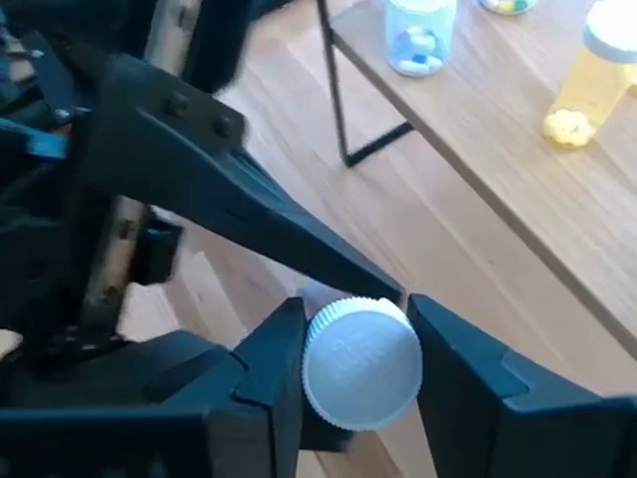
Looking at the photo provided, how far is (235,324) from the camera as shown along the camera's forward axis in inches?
13.49

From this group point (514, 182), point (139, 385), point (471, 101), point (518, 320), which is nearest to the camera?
point (139, 385)

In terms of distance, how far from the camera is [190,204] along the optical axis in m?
0.121

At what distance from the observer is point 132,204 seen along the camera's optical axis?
0.125m

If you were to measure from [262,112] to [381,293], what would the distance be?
0.351 metres

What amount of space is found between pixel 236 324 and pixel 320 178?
14.5cm

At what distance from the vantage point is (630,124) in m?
0.206

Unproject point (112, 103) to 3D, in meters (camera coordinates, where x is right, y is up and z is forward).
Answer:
(-0.051, 0.034, 0.108)

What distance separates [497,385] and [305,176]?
34.1 cm

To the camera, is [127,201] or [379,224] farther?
[379,224]

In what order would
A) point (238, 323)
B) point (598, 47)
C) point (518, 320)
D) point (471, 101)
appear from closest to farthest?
point (598, 47)
point (471, 101)
point (518, 320)
point (238, 323)

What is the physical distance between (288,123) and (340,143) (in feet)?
0.260

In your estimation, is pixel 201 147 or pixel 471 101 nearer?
pixel 201 147

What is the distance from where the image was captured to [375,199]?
1.226 ft

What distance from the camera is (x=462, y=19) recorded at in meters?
0.248

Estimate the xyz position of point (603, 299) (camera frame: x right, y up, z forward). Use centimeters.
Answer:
(11.5, -2.4, 17.4)

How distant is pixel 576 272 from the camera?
0.593 feet

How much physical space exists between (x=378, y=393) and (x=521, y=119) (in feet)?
0.585

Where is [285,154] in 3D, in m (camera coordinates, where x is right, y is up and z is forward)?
(-0.031, 0.078, 0.406)

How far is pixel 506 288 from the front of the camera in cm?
32.8

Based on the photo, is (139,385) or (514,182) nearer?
(139,385)

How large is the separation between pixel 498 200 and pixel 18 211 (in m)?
0.184

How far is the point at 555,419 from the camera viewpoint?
48 millimetres
